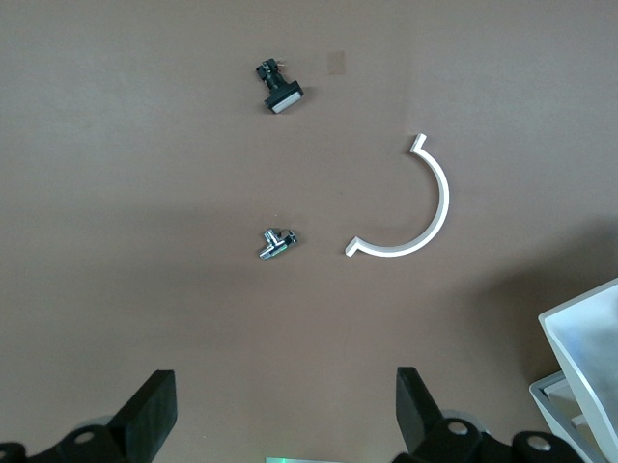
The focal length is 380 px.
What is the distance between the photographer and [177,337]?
1.972 feet

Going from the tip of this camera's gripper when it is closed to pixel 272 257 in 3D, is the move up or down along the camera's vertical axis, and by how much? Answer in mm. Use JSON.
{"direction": "up", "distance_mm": 30}

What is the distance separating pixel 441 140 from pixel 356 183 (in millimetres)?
129

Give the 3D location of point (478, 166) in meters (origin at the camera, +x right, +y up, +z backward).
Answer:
(0.230, 0.096, -0.516)

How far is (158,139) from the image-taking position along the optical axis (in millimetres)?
532

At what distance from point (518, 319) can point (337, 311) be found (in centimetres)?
27.4

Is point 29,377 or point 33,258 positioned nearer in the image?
point 33,258

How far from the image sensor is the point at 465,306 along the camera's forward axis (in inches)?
22.17

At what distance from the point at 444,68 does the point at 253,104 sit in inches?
10.22

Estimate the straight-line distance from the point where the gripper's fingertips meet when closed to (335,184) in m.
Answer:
0.395

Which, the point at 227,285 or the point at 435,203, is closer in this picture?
the point at 435,203

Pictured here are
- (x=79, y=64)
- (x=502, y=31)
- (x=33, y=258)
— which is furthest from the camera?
(x=33, y=258)

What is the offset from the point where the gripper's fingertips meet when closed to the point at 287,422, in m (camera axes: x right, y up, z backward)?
(-0.031, -0.251, -0.462)

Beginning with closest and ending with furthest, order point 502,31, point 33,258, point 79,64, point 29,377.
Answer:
point 502,31 → point 79,64 → point 33,258 → point 29,377

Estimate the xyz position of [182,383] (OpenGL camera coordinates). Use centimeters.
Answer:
(-21.7, -24.6, -62.0)

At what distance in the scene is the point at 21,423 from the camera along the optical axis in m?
0.655

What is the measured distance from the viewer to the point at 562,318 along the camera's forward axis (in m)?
0.397

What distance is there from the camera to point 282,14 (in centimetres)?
48.6

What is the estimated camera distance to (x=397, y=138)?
0.514m

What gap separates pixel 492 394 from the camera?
1.946 feet

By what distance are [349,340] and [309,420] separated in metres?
0.161

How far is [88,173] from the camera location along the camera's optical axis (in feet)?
1.799

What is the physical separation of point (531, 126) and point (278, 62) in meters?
0.351

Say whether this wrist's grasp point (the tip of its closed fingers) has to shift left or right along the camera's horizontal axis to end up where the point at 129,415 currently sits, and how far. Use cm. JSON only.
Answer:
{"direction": "left", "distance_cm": 4.6}

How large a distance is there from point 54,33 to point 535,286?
76.9 cm

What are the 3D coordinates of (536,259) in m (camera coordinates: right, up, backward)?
(0.327, -0.035, -0.541)
